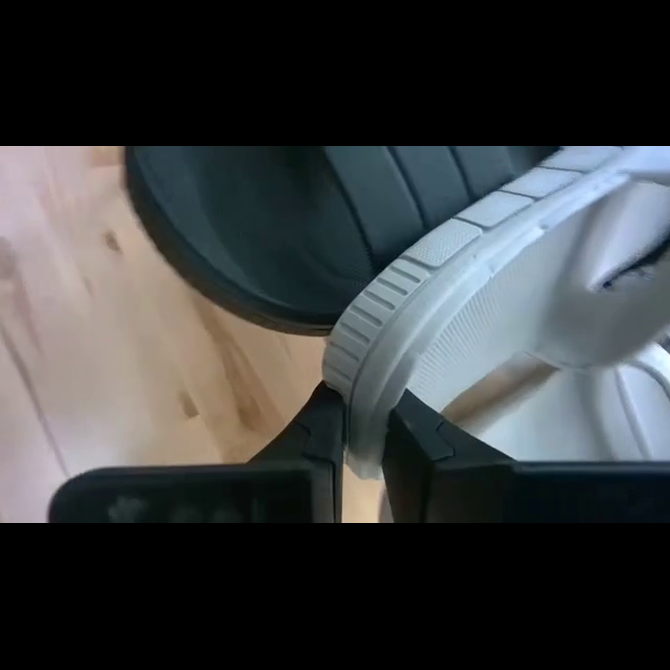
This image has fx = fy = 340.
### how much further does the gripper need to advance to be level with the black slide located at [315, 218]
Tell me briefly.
1.6 inches more.

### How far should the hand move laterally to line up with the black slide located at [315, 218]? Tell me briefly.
About 0.7 inches to the left, I think.

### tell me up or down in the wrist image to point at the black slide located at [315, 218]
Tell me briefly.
Up, in its own frame.

